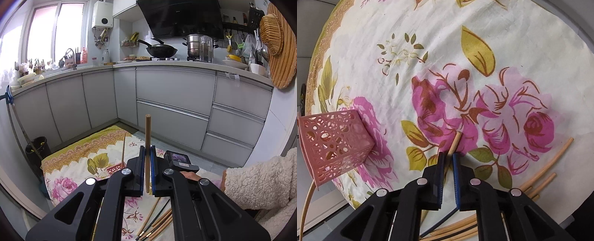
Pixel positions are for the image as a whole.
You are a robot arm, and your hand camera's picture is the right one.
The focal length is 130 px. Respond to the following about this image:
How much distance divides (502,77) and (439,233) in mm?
227

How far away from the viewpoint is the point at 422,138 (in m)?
0.13

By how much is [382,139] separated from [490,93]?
14.0 centimetres

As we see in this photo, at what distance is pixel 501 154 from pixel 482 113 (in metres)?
0.04

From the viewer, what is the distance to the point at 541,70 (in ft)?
0.28

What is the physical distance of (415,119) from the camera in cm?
13.2

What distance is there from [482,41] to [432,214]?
217 millimetres

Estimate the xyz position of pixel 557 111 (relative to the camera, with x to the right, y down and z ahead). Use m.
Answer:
(0.099, -0.008, 0.084)

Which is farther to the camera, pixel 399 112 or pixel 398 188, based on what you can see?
pixel 398 188

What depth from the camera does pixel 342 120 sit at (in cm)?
13.6

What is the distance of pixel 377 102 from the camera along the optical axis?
0.489ft

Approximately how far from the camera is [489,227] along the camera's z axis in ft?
0.13

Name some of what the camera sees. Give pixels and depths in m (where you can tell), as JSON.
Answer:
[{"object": "pink perforated utensil holder", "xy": [334, 145]}, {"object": "cloth", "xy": [429, 48], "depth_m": 0.115}]

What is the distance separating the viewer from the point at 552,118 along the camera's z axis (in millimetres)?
87

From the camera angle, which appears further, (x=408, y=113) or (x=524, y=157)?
(x=408, y=113)

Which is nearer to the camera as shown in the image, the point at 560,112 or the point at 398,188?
the point at 560,112

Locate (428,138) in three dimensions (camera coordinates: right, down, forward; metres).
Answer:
(-0.017, 0.018, 0.130)

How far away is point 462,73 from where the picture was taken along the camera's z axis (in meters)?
0.11
